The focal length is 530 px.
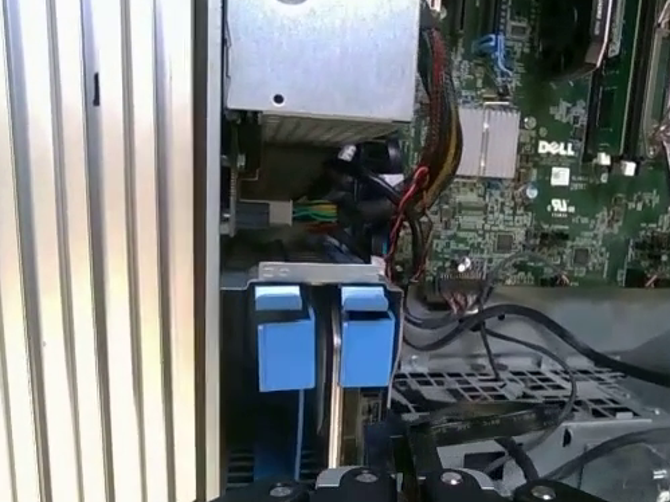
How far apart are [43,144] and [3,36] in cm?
5.9

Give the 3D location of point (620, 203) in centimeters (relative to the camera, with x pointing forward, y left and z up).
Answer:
(35.8, -19.6, 3.3)

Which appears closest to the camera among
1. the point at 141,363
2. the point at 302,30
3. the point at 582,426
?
the point at 302,30

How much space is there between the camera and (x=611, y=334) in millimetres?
386

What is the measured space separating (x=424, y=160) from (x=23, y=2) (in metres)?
0.24

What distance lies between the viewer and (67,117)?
315 millimetres

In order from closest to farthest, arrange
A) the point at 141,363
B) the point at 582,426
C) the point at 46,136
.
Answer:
1. the point at 582,426
2. the point at 46,136
3. the point at 141,363

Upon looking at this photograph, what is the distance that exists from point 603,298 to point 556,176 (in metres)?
0.10

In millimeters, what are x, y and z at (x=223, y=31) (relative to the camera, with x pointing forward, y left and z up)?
(170, 34, 68)

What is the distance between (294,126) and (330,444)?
128 millimetres

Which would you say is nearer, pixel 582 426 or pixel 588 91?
pixel 582 426

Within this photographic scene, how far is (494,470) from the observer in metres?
0.28

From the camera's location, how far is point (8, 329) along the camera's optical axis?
0.32 metres

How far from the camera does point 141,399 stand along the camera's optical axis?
33.5 cm

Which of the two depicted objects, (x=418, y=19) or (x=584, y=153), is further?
(x=584, y=153)

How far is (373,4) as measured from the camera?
0.577 feet

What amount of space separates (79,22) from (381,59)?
0.22 metres

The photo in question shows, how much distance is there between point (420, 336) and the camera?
0.35 metres

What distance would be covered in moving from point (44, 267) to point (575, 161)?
0.34 m

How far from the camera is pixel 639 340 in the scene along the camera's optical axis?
1.279ft

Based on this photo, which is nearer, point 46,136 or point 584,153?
point 46,136

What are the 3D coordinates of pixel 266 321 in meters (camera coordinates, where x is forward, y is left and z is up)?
(0.191, 0.024, -0.025)

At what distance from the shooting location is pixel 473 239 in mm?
344
